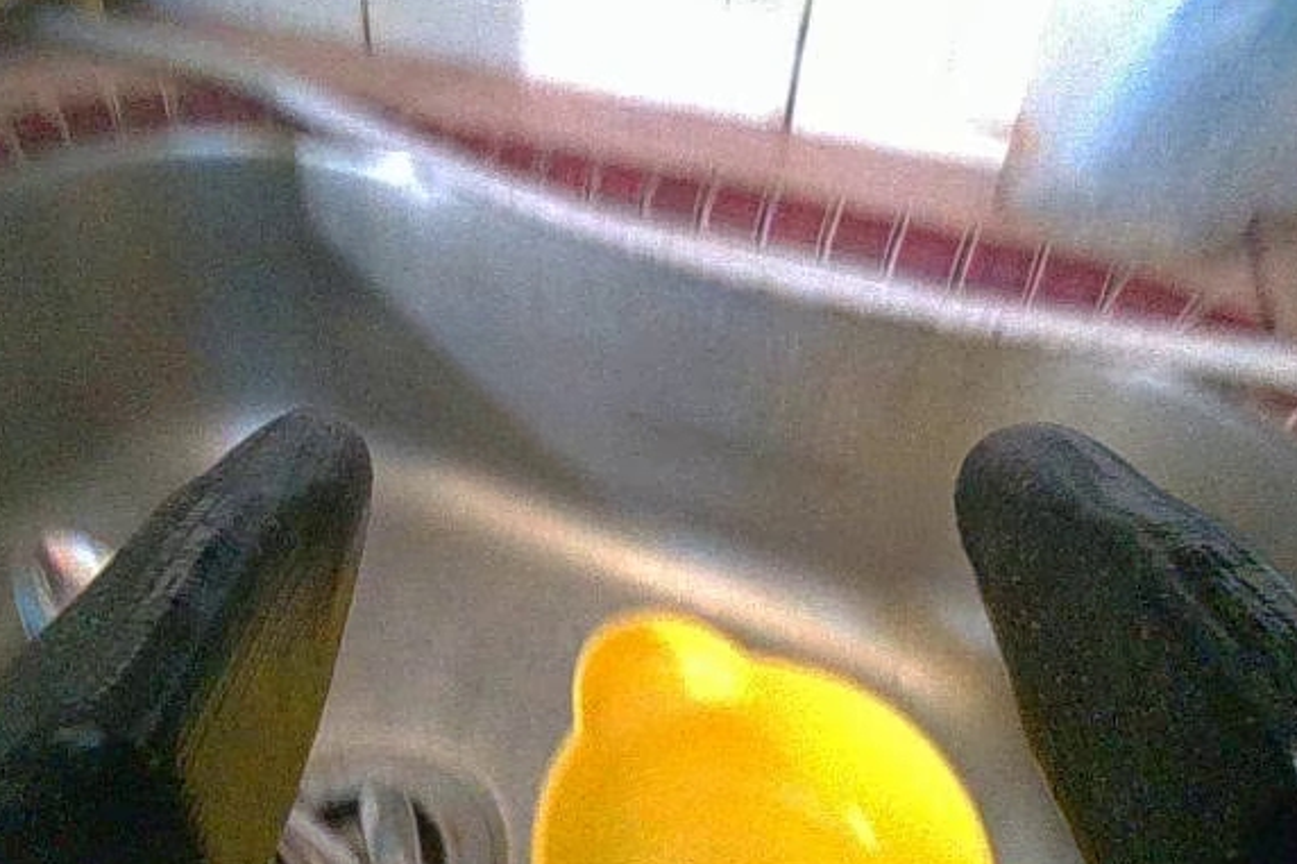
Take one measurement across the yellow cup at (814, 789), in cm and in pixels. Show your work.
Real size ≈ 10.7 cm
Endpoints: (543, 789), (964, 789)
Apparent size = 964 - 543 = 421 px
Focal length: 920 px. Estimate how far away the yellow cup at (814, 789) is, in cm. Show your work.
Depth = focal length · real size / apparent size = 920 · 10.7 / 421 = 23.4 cm
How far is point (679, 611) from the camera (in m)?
0.325
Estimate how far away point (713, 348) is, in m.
0.283
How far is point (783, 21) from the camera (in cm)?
31.5
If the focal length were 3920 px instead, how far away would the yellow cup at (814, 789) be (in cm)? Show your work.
Depth = focal length · real size / apparent size = 3920 · 10.7 / 421 = 99.6 cm
